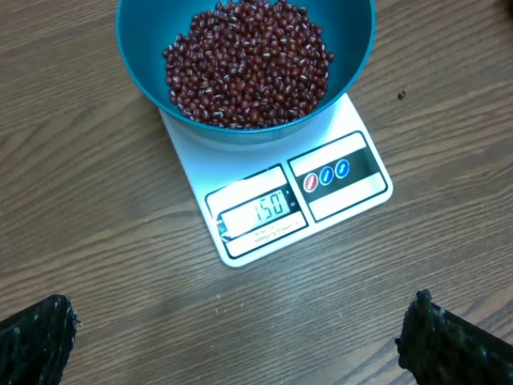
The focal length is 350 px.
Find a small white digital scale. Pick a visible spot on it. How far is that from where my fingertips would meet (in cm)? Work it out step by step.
Where the fingertips would meet: pixel (241, 316), depth ≈ 9.5 cm
Small white digital scale: pixel (281, 187), depth ≈ 28.1 cm
Forward = object depth - fingertip depth = 28.1 - 9.5 = 18.6 cm
Right of the fingertips ≈ 3.1 cm
Down from the fingertips ≈ -3.9 cm
Distance = √(forward² + right² + down²) = √(18.6² + 3.1² + (-3.9)²) = 19.3 cm
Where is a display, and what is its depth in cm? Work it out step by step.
Position in the image: (265, 209)
Opposite edges: (225, 226), (285, 200)
Size in the image = √((285 - 225)² + (226 - 200)²) = 65 px
Physical size ≈ 5.2 cm
Distance from the camera = focal length · physical size / size in the image = 350 · 5.2 / 65 = 28.0 cm
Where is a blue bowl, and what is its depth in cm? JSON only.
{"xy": [151, 20], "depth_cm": 25.9}
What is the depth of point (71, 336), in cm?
9.5
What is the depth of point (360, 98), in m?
0.32
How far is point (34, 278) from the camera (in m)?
0.29
